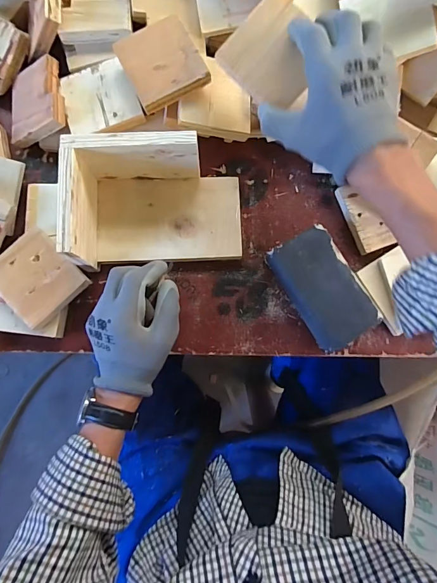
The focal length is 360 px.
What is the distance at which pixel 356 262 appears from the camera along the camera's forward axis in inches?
18.14

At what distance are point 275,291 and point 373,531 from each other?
31.9 centimetres

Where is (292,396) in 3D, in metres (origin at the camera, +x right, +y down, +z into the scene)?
(0.126, 0.177, 0.615)

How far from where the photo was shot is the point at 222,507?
0.427 meters

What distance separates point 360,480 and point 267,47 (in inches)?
20.88

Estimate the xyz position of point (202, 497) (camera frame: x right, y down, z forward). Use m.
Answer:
(-0.020, 0.262, 0.464)

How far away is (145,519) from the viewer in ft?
1.577

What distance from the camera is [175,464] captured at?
1.702 ft

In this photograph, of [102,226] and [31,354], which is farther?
[31,354]

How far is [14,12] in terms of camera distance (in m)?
0.487

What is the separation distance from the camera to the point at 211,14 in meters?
0.441

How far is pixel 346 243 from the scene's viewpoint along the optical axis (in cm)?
46.5

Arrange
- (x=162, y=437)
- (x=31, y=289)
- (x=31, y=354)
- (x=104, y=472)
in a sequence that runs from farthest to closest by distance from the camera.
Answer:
(x=31, y=354) > (x=162, y=437) > (x=31, y=289) > (x=104, y=472)

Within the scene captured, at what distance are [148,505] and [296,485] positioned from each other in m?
0.201

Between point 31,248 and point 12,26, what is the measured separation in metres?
0.284

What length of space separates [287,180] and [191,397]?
1.265 feet

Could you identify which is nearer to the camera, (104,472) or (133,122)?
(104,472)

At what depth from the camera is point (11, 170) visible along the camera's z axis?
1.435ft

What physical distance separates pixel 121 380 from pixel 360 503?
0.355 m

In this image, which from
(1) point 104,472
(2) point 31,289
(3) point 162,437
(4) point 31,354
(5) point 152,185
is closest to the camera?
(1) point 104,472

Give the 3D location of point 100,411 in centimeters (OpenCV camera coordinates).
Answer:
(-12.1, 12.3, 37.3)

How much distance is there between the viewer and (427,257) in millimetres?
309
